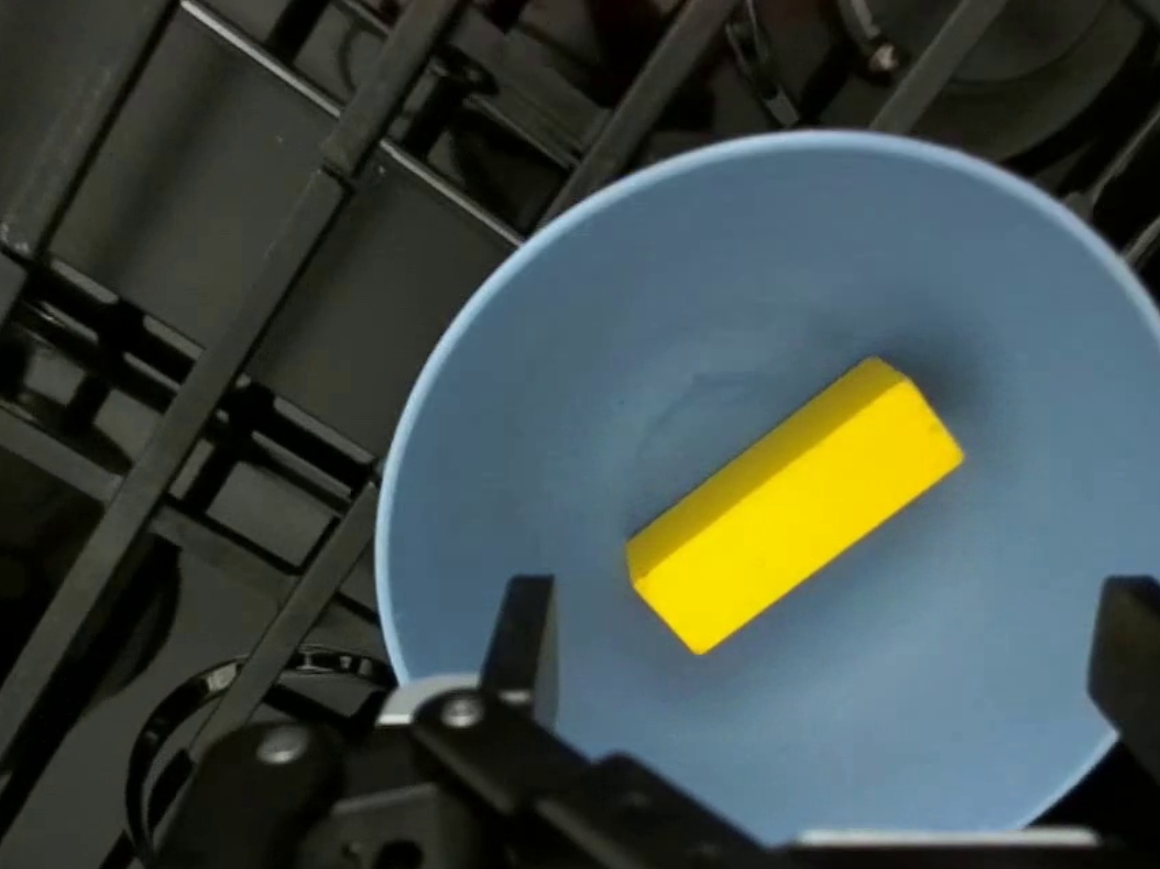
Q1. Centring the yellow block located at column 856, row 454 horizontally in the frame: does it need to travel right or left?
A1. left

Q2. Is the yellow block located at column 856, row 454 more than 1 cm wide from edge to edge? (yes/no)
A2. yes

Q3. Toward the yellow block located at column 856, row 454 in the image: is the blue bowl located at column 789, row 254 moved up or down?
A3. down

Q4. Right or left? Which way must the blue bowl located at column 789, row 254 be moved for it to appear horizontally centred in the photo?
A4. left

